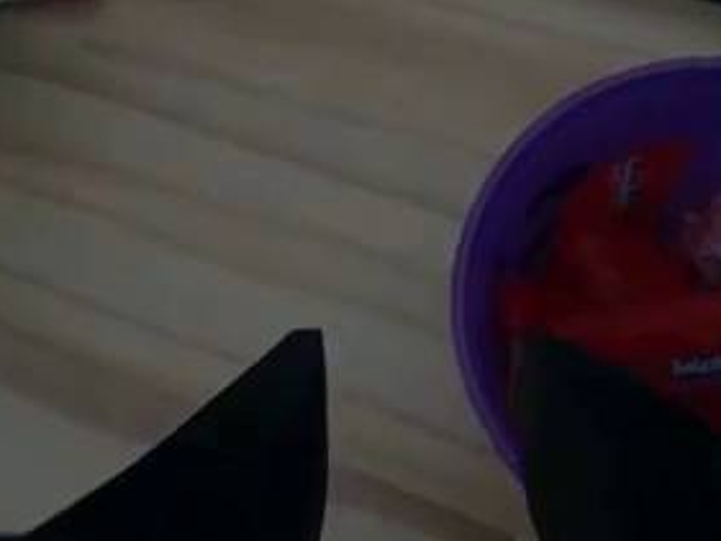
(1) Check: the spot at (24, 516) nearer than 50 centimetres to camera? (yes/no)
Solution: Yes.
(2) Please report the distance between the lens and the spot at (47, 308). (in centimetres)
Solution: Around 38.9 centimetres.
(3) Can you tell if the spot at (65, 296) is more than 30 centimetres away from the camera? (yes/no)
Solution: Yes.
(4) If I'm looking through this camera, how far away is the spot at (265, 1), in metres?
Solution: Around 0.406 metres.
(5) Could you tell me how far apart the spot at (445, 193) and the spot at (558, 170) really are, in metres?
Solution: Around 0.105 metres.
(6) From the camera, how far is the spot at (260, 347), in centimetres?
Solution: Around 37.0 centimetres.
